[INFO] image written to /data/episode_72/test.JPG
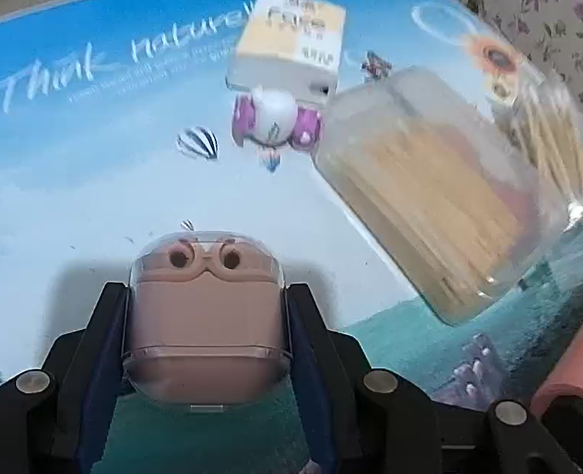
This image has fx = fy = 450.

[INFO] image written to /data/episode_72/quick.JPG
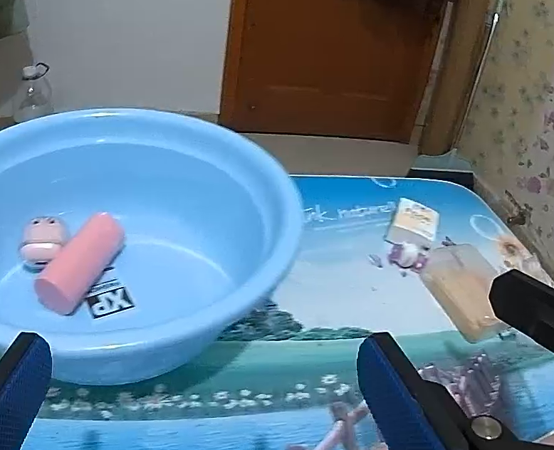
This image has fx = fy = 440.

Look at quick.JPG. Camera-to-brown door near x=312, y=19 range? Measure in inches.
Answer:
60 inches.
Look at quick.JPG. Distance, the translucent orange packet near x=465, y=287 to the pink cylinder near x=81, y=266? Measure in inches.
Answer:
13 inches.
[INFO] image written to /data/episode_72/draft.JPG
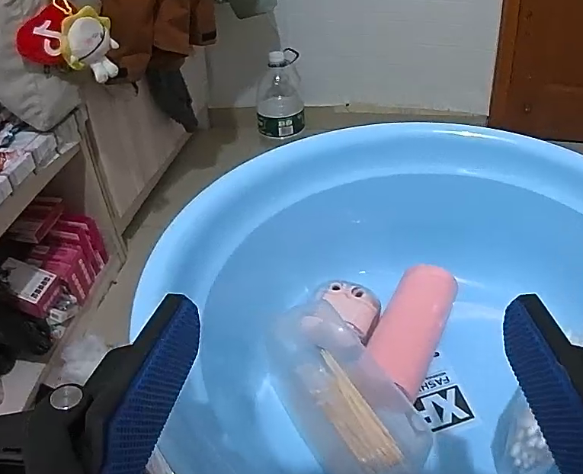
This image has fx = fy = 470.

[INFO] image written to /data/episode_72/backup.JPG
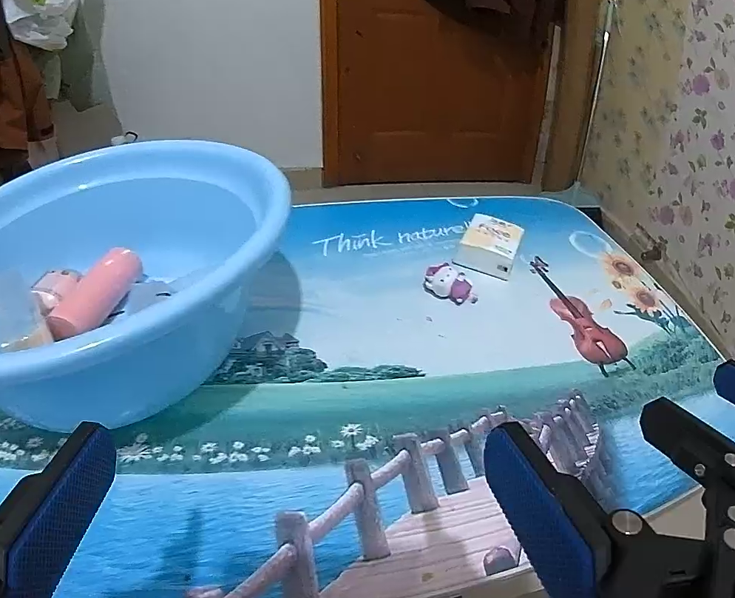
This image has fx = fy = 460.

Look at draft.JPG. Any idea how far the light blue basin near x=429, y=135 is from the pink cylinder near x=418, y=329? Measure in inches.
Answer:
5 inches.
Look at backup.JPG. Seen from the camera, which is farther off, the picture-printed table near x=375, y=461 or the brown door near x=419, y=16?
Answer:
The brown door.
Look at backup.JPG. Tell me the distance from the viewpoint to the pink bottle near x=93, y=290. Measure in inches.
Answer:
11 inches.
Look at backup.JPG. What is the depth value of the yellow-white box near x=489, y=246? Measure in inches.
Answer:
14 inches.
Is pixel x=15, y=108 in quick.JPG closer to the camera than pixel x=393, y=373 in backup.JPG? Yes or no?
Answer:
No.
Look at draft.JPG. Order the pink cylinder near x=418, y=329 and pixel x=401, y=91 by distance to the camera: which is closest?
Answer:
The pink cylinder near x=418, y=329.
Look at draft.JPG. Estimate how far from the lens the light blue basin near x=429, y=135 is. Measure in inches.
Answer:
10 inches.
